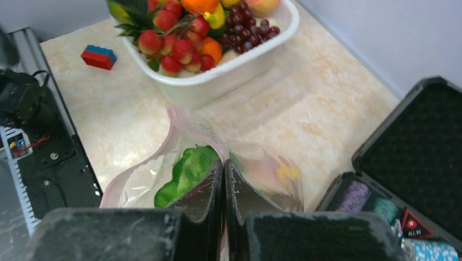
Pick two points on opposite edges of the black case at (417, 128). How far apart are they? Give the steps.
Physical size ≈ 23.2 cm
Edge pixels: (396, 204), (433, 77)
Size in pixels = √((433 − 396)² + (204 − 77)²) = 132 px
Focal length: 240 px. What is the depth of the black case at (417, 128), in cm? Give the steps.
Depth = focal length × physical size / size in pixels = 240 × 23.2 / 132 = 42.2 cm
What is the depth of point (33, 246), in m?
0.030
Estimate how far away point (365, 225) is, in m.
0.032
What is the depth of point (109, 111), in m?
0.534
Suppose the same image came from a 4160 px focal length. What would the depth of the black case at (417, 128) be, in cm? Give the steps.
Depth = focal length × physical size / size in pixels = 4160 × 23.2 / 132 = 731.2 cm
